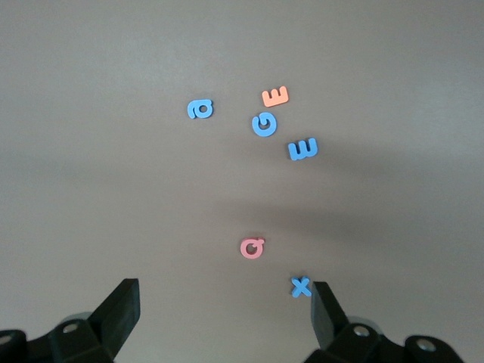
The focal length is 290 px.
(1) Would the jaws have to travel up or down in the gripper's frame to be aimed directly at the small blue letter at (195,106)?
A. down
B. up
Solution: B
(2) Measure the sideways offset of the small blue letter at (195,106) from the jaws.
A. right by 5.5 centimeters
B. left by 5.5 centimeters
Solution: B
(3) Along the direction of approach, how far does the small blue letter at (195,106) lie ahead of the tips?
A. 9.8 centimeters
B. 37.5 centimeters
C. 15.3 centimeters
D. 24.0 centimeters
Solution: D
